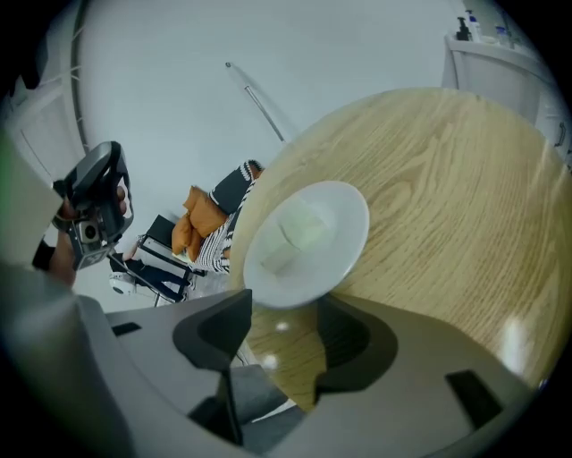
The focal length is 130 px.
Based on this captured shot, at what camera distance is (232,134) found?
694mm

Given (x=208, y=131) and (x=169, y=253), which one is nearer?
(x=208, y=131)

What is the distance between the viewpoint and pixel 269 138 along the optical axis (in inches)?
27.39

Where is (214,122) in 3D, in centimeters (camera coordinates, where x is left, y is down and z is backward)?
(42.0, -62.3, -62.7)

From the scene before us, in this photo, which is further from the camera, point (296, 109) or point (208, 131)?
point (208, 131)

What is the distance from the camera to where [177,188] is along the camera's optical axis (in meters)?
1.124

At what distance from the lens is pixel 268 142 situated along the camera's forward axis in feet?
2.364

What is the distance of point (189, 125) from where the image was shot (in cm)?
63.0

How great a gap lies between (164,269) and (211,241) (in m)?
1.292

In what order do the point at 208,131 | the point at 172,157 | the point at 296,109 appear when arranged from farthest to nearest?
the point at 172,157, the point at 208,131, the point at 296,109

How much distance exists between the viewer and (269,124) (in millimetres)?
627

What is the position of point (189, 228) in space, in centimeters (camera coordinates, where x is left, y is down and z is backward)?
(95.0, 0.2, -119.1)

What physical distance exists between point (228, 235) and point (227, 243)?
5.8 cm

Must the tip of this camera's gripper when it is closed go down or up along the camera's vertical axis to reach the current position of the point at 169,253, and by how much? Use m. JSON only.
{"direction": "down", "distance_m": 0.280}

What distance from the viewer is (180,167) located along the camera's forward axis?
91.0 cm

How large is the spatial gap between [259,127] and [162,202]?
1.635m

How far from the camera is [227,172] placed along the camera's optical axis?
3.068 ft

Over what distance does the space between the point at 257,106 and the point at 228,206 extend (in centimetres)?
79.1

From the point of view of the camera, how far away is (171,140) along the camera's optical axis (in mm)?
712

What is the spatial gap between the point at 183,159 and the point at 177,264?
1263 mm

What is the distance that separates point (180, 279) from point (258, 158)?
2.067 meters

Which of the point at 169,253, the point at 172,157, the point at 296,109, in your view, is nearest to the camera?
the point at 296,109

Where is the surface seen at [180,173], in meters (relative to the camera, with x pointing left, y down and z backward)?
(0.903, -0.479, -0.958)

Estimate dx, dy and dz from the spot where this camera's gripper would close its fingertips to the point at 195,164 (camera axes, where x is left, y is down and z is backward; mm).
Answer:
(695, -554, -781)

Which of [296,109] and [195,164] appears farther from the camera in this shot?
[195,164]

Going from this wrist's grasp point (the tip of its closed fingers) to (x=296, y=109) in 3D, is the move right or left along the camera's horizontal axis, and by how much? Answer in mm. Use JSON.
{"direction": "right", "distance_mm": 61}

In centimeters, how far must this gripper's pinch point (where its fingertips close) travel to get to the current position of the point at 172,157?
131.6
